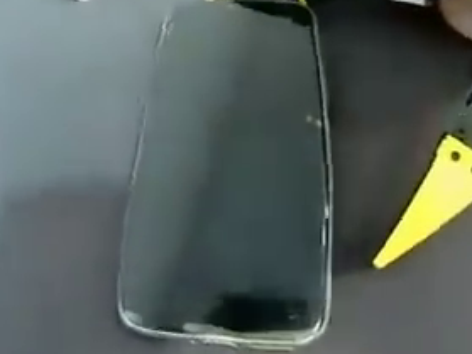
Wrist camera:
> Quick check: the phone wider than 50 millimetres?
yes
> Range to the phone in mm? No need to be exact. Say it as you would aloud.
one hundred twenty-seven millimetres
